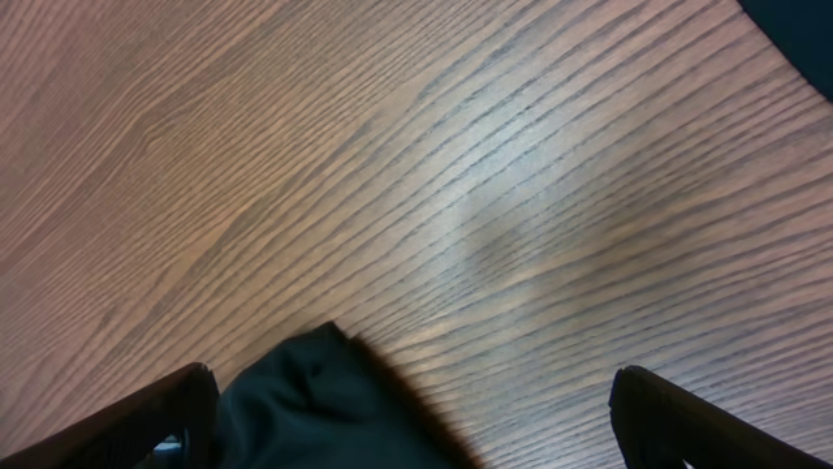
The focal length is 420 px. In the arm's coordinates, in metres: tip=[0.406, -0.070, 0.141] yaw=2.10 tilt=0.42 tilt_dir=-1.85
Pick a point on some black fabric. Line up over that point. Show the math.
Black fabric: at (805, 33)
Where the gripper would land: (492, 261)
Gap right in the image ≈ 0.131 m
Gap up in the image ≈ 0.109 m
Image right, in the arm's axes = (cos(yaw), sin(yaw)) = (cos(2.10), sin(2.10)) = (-0.505, 0.863)
Image up, in the arm's axes = (-sin(yaw), cos(yaw)) = (-0.863, -0.505)
Move = gap right × image right + gap up × image up = 0.131 × (-0.505, 0.863) + 0.109 × (-0.863, -0.505) = (-0.160, 0.058) m
New position = tip + move = (0.406, -0.070) + (-0.160, 0.058) = (0.246, -0.012) m
Length of the move = √((-0.160)² + 0.058²) = 0.170 m
Already lined up (within 0.02 m)? 0.170 ≥ 0.02, so no
